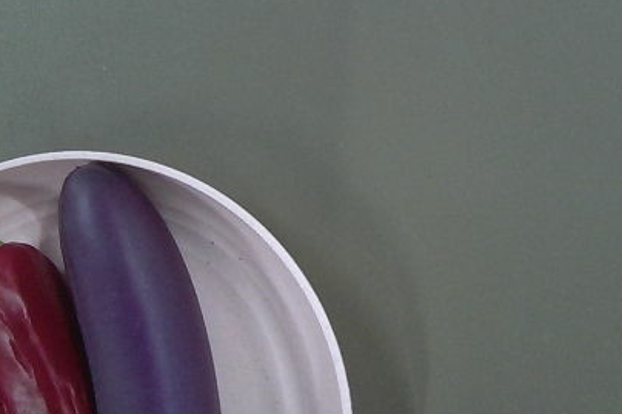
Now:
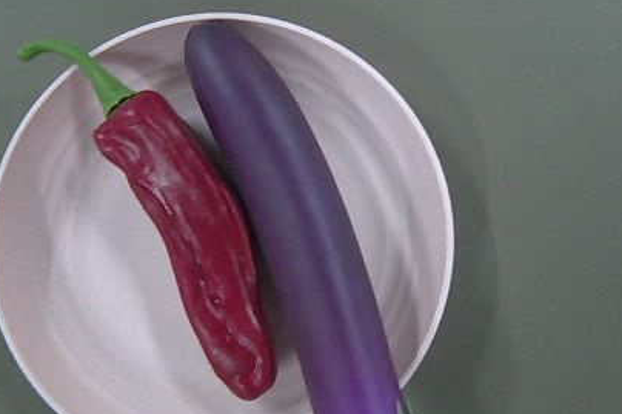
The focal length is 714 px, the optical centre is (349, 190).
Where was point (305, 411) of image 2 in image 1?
out of view
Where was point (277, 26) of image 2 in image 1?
[179, 181]
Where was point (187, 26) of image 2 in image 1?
[70, 166]
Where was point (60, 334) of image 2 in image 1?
out of view
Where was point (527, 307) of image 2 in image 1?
out of view
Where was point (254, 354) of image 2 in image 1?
out of view
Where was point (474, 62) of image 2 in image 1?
[437, 241]
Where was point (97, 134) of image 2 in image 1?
out of view
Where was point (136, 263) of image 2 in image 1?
out of view
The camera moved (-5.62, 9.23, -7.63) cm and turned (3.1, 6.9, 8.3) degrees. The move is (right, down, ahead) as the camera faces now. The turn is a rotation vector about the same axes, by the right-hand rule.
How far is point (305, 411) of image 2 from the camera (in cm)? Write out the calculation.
Same point in image 1: out of view, so can't triangulate
Estimated depth ≈ 30.8 cm
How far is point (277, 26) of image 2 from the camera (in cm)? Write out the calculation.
Same point in image 1: (179, 181)
Lens distortion: small
Without the rotation = (179, 181) rotated by (-3.1, -6.9, -8.3) degrees = (88, 252)
Shift in y = 252 - 26 = 226 px
Pixels from centre = 252 - 190 = 62 px
Depth = (focal length * move down - pixels from centre * move ahead) / shift = (714 * 9.23 - 62 * (-7.63)) / 226 = (6590.22 - (-473.06)) / 226 = 7063.28 / 226 = 31.3 cm
